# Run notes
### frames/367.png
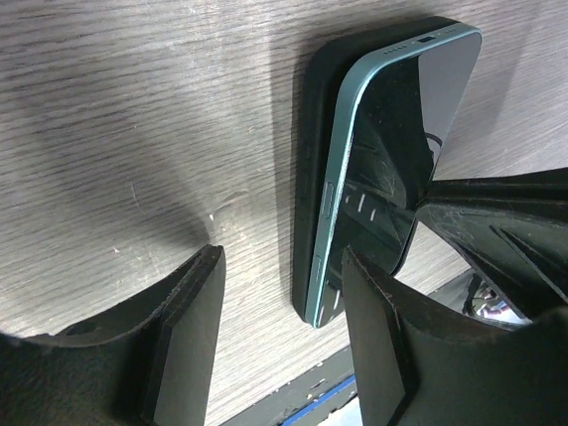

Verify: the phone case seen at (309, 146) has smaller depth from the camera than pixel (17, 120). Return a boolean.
False
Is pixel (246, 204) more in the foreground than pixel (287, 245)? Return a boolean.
True
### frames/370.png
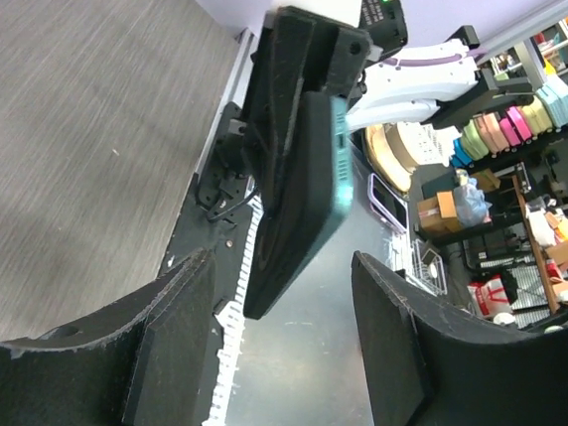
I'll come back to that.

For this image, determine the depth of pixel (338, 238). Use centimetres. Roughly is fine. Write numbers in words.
Seventy-two centimetres
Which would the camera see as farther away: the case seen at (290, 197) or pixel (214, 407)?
Pixel (214, 407)
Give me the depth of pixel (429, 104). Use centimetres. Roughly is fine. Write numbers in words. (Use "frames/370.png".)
Fifty centimetres
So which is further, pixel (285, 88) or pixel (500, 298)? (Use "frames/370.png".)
Pixel (500, 298)
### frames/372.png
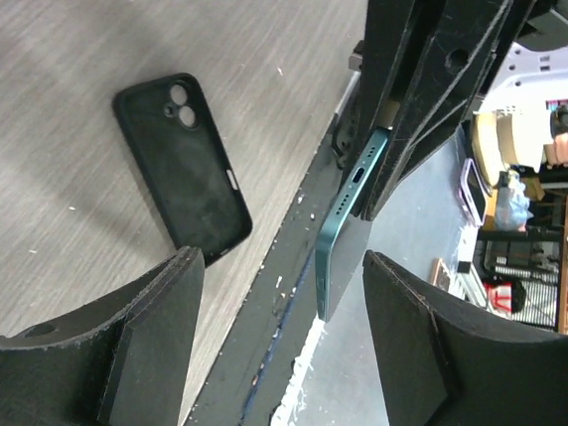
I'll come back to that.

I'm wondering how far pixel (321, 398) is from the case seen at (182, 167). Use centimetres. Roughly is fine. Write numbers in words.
Thirty-one centimetres
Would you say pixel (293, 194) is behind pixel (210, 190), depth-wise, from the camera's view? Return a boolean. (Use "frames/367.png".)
True
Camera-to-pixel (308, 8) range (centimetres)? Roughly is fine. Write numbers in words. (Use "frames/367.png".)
Twelve centimetres
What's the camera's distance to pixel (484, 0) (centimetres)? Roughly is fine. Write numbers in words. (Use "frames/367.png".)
Sixteen centimetres
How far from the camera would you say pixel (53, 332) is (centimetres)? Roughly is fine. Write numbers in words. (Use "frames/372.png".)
Seven centimetres
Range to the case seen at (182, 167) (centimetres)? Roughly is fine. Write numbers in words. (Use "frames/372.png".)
Thirty-one centimetres
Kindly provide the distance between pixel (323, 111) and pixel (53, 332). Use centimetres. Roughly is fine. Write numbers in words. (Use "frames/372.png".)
Forty-three centimetres
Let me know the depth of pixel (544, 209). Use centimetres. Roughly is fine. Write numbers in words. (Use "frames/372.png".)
Three hundred seventy-three centimetres
